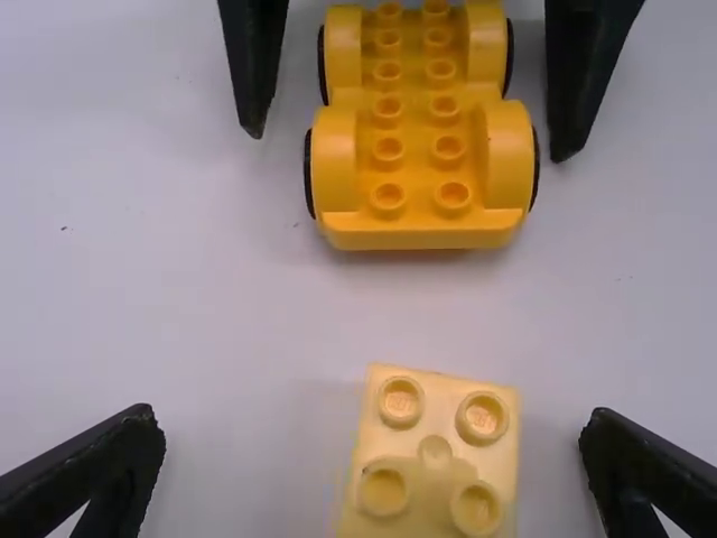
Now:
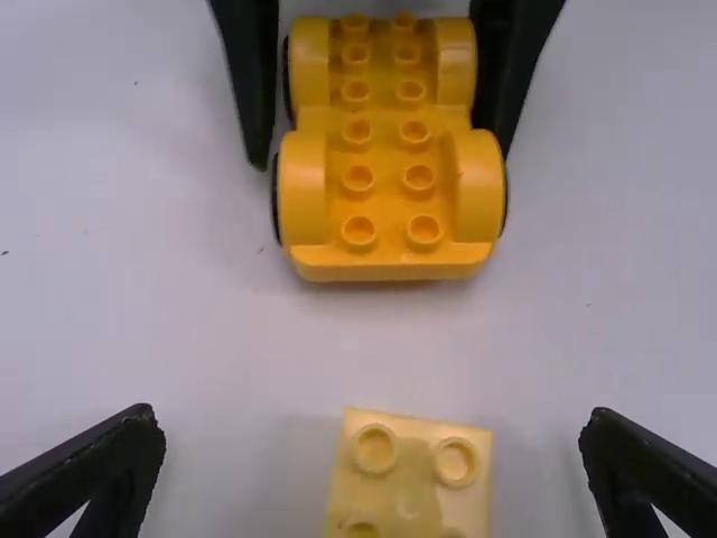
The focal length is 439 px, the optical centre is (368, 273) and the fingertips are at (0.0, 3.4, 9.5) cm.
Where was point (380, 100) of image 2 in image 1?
[411, 79]
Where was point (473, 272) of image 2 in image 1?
[504, 242]
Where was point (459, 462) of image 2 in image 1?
[486, 417]
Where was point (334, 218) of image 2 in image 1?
[363, 186]
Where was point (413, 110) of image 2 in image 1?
[444, 87]
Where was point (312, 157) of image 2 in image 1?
[341, 128]
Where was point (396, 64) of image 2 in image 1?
[427, 46]
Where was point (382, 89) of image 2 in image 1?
[413, 68]
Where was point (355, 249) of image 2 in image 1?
[384, 215]
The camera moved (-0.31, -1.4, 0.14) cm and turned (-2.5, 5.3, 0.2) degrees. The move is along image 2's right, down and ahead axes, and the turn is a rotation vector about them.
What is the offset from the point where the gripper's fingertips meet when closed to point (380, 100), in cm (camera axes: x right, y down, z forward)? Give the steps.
In image 1: (411, 79)
Lens distortion: small
Without the rotation = (411, 79) rotated by (2.5, -5.3, -0.2) degrees = (370, 57)
Disparity in y = 57 - 100 = -43 px
Pixels from centre = 57 - 273 = -216 px
Depth = (focal length · move down - pixels from centre · move ahead) / disparity = (439 · (-1.4) - (-216) · 0.14) / (-43) = (-614.6 - (-30.24)) / (-43) = -584.36 / (-43) = 13.6 cm
Right of the camera = (x - centre x) · depth / focal length = (380 - 368) · 13.6 / 439 = 0.4 cm
Down from the camera = (y - centre y) · depth / focal length = (100 - 273) · 13.6 / 439 = -5.4 cm
Offset = (right, down, depth) - fingertips = (0.4, -5.4, 13.6) - (0.0, 3.4, 9.5) = (0.4, -8.8, 4.1) cm
Would the fingertips close on that exact spot? no
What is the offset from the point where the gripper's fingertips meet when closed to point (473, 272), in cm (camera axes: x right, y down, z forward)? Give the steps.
In image 1: (504, 242)
Lens distortion: small
Without the rotation = (504, 242) rotated by (2.5, -5.3, -0.2) degrees = (461, 223)
Disparity in y = 223 - 272 = -49 px
Pixels from centre = 223 - 273 = -50 px
Depth = (focal length · move down - pixels from centre · move ahead) / disparity = (439 · (-1.4) - (-50) · 0.14) / (-49) = (-614.6 - (-7)) / (-49) = -607.6 / (-49) = 12.4 cm
Right of the camera = (x - centre x) · depth / focal length = (473 - 368) · 12.4 / 439 = 3.0 cm
Down from the camera = (y - centre y) · depth / focal length = (272 - 273) · 12.4 / 439 = 0.0 cm
Offset = (right, down, depth) - fingertips = (3.0, 0.0, 12.4) - (0.0, 3.4, 9.5) = (3.0, -3.4, 2.9) cm
Would the fingertips close on that exact spot? no
